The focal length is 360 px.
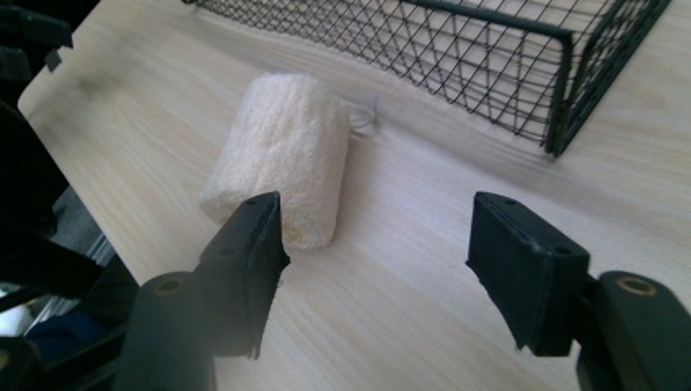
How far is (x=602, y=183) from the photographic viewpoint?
153mm

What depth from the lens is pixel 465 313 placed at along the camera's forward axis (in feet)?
0.508

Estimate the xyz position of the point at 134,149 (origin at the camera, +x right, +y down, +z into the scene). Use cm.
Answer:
(-18.3, -4.0, 30.6)

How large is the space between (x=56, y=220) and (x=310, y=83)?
1.574 m

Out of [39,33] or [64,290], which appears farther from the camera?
[64,290]

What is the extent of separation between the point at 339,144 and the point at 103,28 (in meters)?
0.428

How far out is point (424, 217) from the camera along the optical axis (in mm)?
179

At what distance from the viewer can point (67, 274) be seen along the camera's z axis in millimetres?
486

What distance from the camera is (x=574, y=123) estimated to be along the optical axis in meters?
0.165

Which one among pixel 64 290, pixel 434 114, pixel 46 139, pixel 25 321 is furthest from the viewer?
pixel 25 321

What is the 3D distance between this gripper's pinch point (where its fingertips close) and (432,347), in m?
0.080

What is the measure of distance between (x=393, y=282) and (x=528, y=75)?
0.130 meters

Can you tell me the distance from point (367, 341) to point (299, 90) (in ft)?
0.413

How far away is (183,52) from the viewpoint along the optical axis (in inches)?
13.19

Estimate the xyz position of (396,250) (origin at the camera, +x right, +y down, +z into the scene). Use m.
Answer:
(0.026, 0.028, 0.178)

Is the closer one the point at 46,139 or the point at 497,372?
the point at 497,372

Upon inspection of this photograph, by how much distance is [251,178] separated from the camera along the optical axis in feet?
0.502

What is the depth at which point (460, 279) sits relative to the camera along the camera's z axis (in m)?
0.161

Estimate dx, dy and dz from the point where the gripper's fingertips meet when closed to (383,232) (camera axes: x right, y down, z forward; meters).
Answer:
(0.011, 0.013, 0.072)

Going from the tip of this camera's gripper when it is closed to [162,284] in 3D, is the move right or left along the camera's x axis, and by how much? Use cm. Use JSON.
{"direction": "left", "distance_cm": 4.3}

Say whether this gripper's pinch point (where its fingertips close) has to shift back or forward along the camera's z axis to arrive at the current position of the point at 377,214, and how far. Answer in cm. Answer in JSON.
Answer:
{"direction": "forward", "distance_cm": 7.7}

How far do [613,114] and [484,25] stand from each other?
0.088m

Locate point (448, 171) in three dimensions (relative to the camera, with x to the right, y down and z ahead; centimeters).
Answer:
(5.4, -1.2, 18.3)

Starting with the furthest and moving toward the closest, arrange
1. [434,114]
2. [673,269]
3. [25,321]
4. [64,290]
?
[25,321], [64,290], [434,114], [673,269]

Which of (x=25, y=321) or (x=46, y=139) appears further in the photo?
(x=25, y=321)

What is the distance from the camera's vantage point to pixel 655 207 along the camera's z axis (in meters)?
0.142

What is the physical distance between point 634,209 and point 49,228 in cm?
169.7
